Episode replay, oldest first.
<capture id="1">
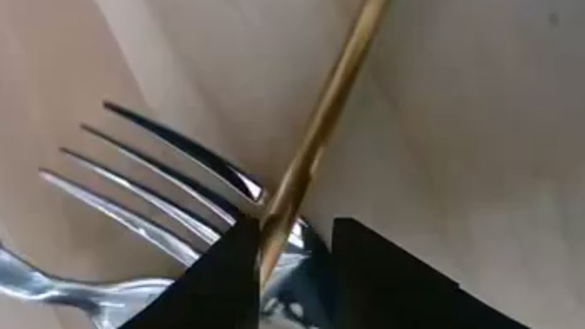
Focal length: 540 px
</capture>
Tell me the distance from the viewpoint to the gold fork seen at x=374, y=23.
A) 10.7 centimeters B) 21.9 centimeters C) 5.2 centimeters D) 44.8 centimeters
A
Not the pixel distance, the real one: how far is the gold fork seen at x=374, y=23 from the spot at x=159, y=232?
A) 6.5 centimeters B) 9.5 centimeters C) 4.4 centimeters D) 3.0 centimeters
A
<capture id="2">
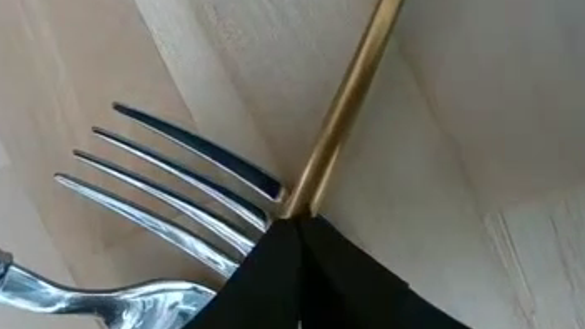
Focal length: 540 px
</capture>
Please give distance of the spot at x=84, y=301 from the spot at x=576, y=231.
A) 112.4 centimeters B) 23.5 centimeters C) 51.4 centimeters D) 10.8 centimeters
D
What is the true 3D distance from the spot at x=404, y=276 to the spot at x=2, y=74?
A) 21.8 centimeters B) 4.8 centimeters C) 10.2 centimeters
C
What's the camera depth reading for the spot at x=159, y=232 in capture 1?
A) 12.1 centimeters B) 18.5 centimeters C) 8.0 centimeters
A
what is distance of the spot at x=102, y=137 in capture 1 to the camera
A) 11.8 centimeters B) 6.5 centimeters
A
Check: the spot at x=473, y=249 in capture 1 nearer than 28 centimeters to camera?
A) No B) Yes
B
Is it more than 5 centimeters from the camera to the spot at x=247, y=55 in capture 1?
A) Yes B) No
A
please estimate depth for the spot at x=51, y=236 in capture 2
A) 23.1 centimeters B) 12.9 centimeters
B
